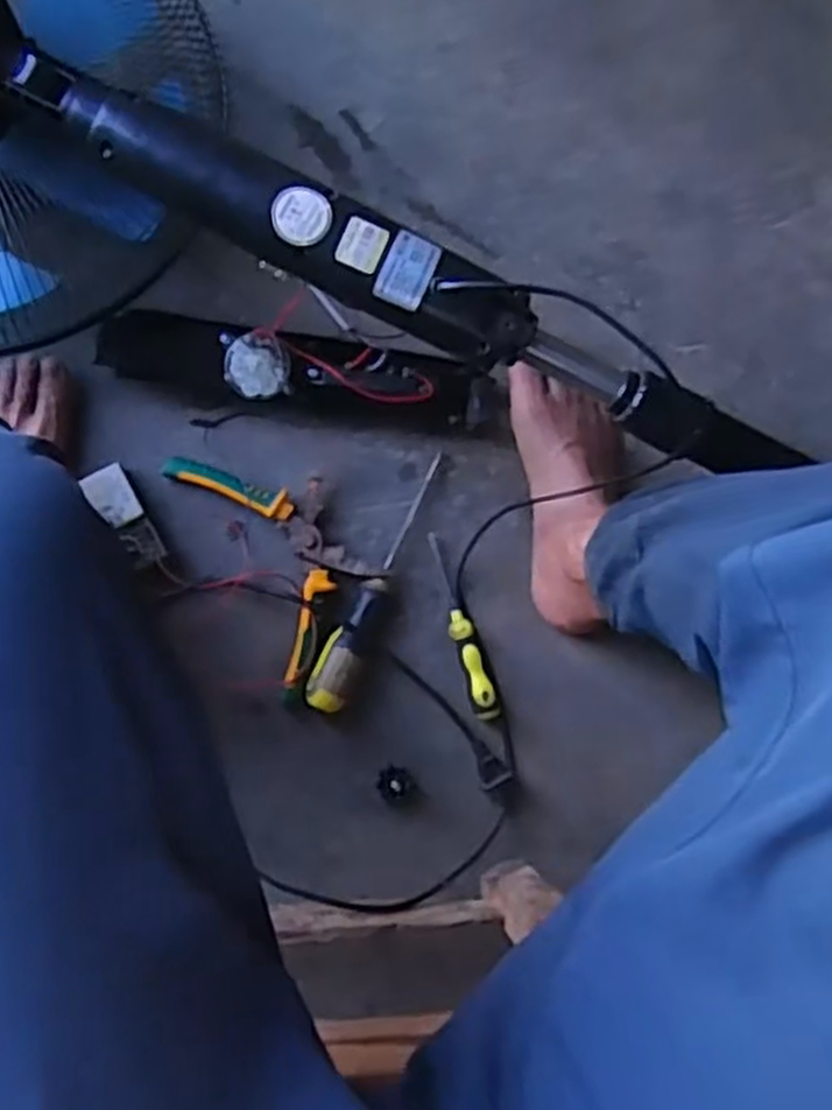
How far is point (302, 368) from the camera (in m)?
0.731
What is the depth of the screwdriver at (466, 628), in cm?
75.8
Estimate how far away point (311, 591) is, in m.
0.730
